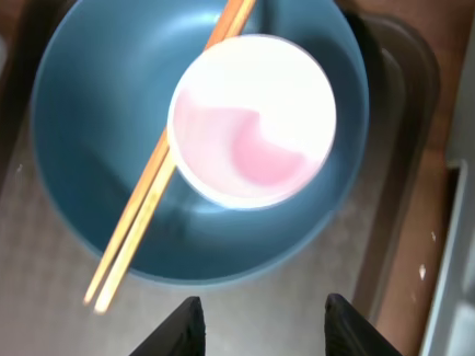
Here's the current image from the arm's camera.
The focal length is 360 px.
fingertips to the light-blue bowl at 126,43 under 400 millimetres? yep
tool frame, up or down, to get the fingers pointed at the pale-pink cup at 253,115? up
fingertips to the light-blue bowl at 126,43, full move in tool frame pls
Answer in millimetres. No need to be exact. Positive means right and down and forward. [-91, -65, 194]
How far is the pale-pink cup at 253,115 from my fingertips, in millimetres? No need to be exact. 97
